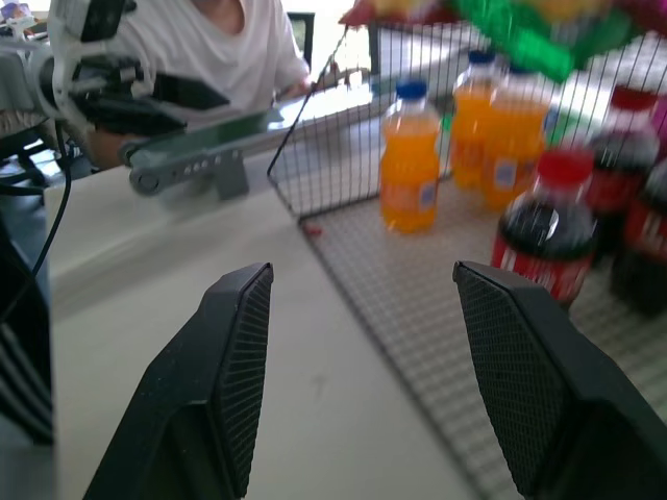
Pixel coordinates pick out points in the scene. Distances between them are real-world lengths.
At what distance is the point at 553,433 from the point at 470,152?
0.438 metres

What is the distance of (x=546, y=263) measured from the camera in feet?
0.876

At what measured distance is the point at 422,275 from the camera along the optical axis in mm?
411

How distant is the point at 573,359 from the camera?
0.062 m

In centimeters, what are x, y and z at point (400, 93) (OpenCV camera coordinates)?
(6.5, -14.7, 38.5)

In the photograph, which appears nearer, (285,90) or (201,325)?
(201,325)

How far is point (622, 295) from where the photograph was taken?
334mm

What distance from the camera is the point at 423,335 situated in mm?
351

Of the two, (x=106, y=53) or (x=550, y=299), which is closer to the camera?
(x=550, y=299)

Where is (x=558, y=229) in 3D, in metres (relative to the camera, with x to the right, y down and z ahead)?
(0.144, -0.013, 0.259)

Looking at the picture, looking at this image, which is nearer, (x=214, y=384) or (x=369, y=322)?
(x=214, y=384)

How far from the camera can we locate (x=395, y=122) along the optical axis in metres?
0.388

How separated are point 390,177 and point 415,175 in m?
0.024

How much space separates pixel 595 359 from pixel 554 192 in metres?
0.224

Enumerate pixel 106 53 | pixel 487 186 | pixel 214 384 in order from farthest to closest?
pixel 487 186 → pixel 106 53 → pixel 214 384

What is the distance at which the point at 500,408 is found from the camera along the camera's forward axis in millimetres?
77

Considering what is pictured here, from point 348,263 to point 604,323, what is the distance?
233mm

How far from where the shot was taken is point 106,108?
0.350 metres

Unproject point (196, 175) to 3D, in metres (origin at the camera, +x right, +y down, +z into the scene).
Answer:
(-0.168, -0.092, 0.511)

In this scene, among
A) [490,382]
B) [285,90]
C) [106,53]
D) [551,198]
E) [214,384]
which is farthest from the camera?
[285,90]

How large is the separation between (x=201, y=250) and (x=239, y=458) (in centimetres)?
42.8

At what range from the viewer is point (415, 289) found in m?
0.396
